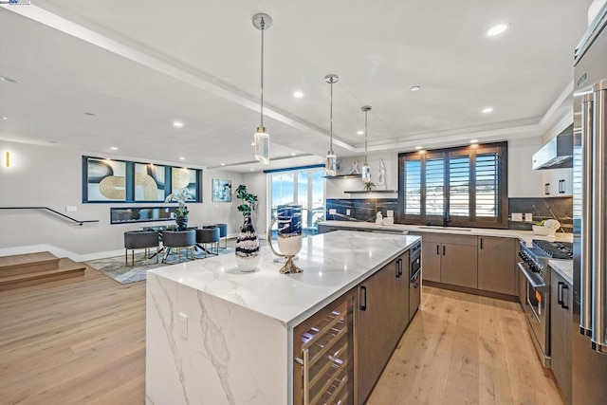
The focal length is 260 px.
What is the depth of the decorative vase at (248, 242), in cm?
160.6
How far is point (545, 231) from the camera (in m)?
3.474
